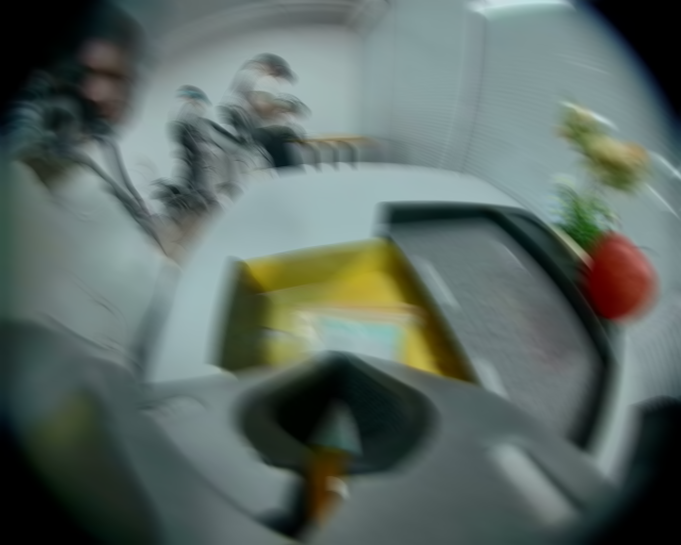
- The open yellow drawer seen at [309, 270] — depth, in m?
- roughly 0.137 m
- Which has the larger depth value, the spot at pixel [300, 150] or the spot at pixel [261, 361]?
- the spot at pixel [300, 150]
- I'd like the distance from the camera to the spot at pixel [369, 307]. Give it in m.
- roughly 0.140 m
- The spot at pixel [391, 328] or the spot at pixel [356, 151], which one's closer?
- the spot at pixel [391, 328]
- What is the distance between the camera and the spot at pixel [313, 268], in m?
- roughly 0.137 m
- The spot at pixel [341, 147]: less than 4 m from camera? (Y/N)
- Y
